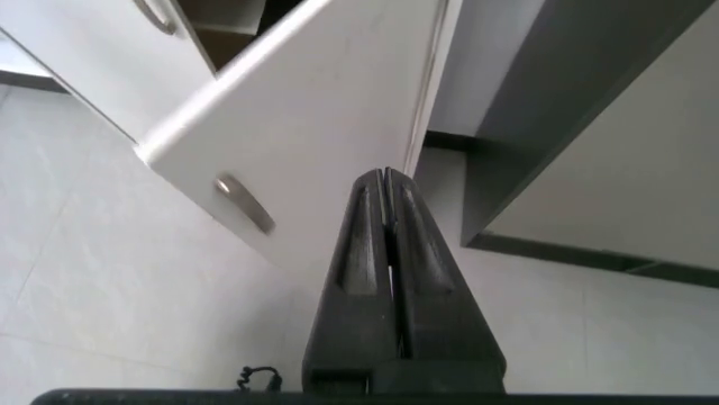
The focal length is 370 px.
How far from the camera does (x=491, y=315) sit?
1.02 metres

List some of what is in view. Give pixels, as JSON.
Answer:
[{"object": "handle", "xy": [242, 203]}]

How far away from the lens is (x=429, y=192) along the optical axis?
116.9 centimetres

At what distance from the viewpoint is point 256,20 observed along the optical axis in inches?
20.83

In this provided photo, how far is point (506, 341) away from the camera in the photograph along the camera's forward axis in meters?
1.00

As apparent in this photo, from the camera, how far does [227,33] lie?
1.760 feet

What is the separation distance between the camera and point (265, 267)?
107.1 centimetres
